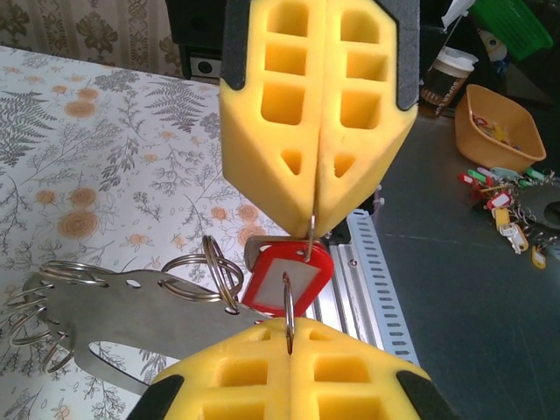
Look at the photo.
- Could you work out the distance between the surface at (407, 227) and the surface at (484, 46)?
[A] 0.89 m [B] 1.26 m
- [A]
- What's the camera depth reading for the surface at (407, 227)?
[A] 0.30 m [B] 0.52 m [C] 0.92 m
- [B]
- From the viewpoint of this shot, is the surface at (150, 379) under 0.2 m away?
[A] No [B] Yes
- [A]
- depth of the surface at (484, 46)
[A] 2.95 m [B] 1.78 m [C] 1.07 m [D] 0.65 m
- [C]
